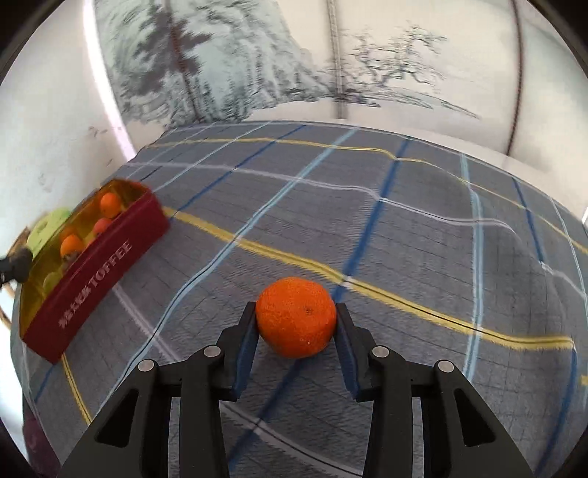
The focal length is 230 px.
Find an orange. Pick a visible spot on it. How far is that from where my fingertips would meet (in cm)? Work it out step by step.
Where the fingertips would meet: at (296, 311), depth ≈ 12.9 cm
Orange: at (294, 311), depth ≈ 9.8 cm
Ahead = object depth - fingertip depth = 9.8 - 12.9 = -3.1 cm
Right of the fingertips ≈ -0.1 cm
Down from the fingertips ≈ -0.9 cm
Distance = sqrt(ahead^2 + right^2 + down^2) = sqrt((-3.1)^2 + (-0.1)^2 + (-0.9)^2) = 3.2 cm
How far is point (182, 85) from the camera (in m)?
0.561
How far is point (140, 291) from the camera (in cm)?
16.9
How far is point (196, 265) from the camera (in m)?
0.183
